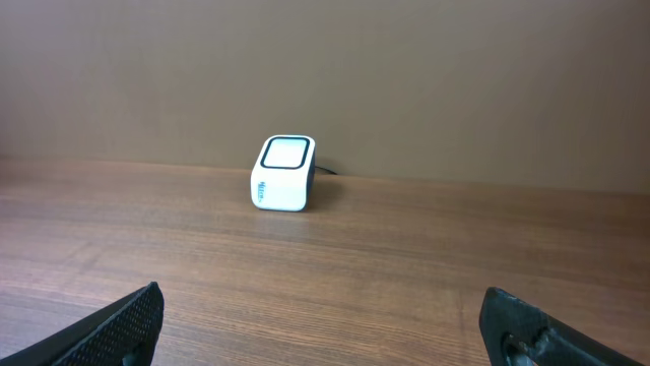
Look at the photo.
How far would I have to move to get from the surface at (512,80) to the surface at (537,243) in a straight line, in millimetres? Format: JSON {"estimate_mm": 255}
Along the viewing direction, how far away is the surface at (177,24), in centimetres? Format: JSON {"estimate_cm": 58.4}
